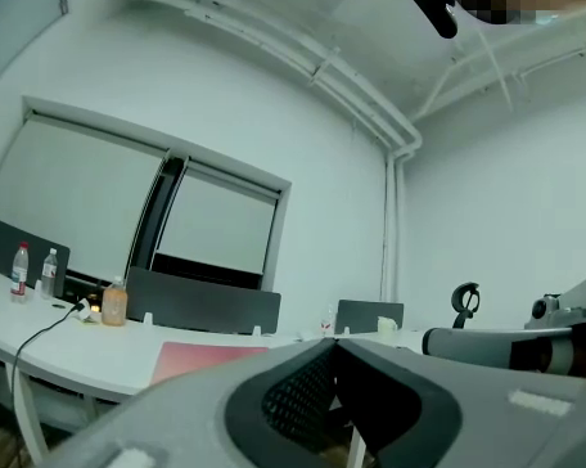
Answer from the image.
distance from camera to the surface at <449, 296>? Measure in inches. I'd estimate 49.3 inches.
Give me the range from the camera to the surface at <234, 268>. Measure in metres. Around 1.270 metres.
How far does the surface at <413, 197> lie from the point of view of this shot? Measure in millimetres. Roughly 1870 millimetres from the viewpoint.
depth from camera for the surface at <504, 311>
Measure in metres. The surface at <504, 311> sits about 0.831 metres away.
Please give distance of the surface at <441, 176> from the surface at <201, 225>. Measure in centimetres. Looks like 220.7 centimetres.
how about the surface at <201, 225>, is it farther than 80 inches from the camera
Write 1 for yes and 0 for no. 0
